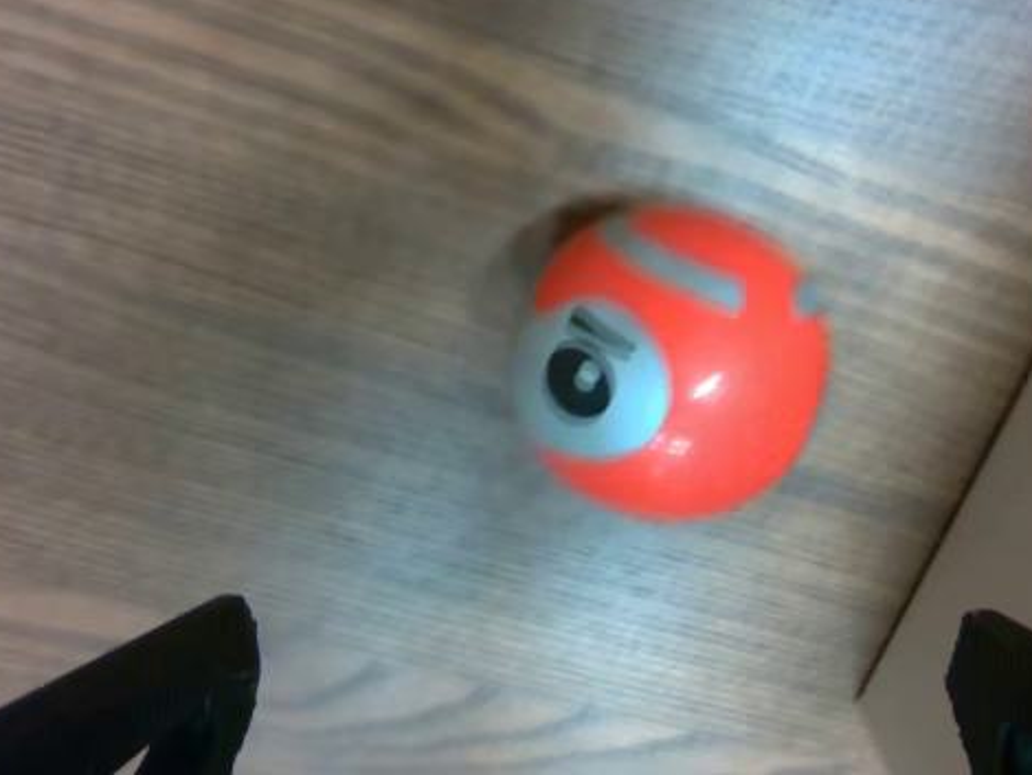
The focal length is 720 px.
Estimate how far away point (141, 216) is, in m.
0.153
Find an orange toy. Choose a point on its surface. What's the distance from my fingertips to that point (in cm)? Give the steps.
Where the fingertips would meet: at (601, 634), depth ~ 9.5 cm
Orange toy: at (672, 345), depth ~ 10.9 cm
Forward = object depth - fingertip depth = 10.9 - 9.5 = 1.4 cm
Right of the fingertips ~ 1.1 cm
Down from the fingertips ~ -3.9 cm
Straight-line distance = sqrt(forward**2 + right**2 + down**2) = sqrt(1.4**2 + 1.1**2 + (-3.9)**2) = 4.3 cm
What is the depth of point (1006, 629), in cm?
8.5
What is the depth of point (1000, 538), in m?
0.164
